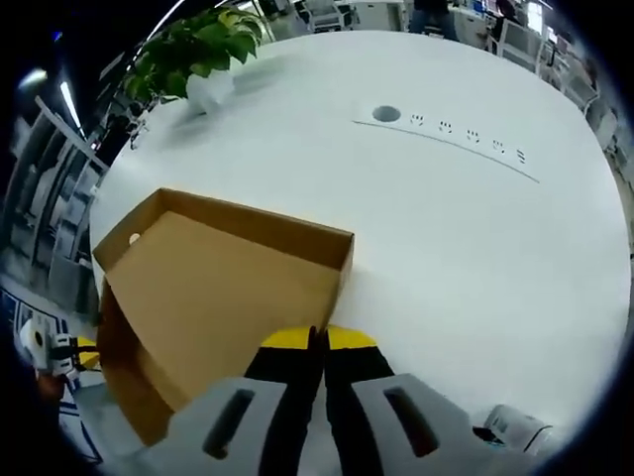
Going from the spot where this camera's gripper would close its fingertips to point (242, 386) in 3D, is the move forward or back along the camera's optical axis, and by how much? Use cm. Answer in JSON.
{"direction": "back", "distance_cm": 7.6}

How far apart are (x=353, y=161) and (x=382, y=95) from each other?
16.0 cm

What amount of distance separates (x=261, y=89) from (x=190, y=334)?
1.656ft

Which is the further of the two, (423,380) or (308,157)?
(308,157)

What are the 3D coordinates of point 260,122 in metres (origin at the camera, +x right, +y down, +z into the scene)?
(-0.105, -0.204, 0.331)

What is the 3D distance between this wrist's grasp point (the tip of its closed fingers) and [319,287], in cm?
4.3

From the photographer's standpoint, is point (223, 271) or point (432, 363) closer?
point (432, 363)

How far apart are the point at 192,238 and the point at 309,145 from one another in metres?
0.20

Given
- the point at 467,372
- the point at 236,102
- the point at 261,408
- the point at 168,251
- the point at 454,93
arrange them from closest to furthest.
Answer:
the point at 261,408, the point at 467,372, the point at 168,251, the point at 454,93, the point at 236,102

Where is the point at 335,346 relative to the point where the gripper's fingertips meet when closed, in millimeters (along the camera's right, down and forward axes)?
(-3, -5, -43)

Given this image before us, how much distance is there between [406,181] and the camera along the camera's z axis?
20.9cm

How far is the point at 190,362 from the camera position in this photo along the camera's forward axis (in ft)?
0.39

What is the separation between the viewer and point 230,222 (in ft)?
0.68

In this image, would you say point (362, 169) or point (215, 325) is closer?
point (215, 325)

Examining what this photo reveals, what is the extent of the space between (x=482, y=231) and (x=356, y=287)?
0.475 feet

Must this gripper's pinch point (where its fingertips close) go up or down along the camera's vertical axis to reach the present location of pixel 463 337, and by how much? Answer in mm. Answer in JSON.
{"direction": "down", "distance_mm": 37}

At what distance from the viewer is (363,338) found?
0.09m

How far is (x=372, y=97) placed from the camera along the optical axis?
0.28 meters

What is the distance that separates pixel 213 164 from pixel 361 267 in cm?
30.4

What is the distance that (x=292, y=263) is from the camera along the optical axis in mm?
186

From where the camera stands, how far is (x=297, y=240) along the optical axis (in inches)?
7.01

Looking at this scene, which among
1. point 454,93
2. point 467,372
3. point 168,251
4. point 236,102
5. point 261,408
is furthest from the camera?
point 236,102

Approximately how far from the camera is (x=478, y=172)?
187 millimetres

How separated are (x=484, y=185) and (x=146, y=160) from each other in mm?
854

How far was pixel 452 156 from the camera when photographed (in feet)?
0.67

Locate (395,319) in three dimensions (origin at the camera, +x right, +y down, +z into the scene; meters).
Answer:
(0.068, 0.074, 0.162)

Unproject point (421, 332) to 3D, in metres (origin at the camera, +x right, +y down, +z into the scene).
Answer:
(0.090, 0.085, 0.151)
